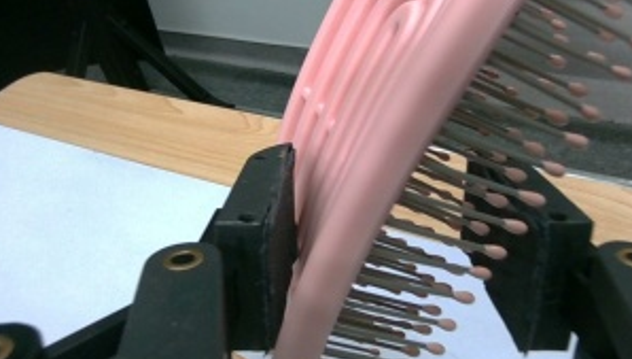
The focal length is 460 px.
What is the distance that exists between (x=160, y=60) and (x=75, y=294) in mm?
1226

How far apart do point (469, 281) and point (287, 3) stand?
129.2 centimetres

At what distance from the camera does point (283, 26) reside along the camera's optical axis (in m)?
1.450

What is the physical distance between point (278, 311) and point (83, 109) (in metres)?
0.427

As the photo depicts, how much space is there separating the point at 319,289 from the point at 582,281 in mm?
42

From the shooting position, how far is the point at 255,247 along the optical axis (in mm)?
72

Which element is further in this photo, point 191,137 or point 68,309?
point 191,137

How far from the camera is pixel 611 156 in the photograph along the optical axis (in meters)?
1.161

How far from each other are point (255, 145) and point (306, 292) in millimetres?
314

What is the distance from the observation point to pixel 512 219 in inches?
3.12

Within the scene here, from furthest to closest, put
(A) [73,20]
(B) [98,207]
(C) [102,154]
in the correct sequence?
(A) [73,20]
(C) [102,154]
(B) [98,207]

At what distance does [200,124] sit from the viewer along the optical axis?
1.318 ft

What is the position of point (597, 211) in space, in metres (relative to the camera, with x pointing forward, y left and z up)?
(0.287, -0.181, -0.020)

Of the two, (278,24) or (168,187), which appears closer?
(168,187)

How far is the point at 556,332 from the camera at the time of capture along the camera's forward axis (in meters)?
0.079

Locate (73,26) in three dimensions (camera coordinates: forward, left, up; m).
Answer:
(1.395, 0.729, 0.461)

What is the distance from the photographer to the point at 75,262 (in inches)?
11.31

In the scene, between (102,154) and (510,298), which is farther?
(102,154)

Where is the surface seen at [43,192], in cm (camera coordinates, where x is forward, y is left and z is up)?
(33.5, 19.2, -0.8)

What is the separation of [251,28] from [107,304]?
4.486 ft

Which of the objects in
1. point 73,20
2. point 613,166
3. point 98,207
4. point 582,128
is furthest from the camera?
point 73,20

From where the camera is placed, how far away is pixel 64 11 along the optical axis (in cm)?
136.2

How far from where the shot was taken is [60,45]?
4.599ft
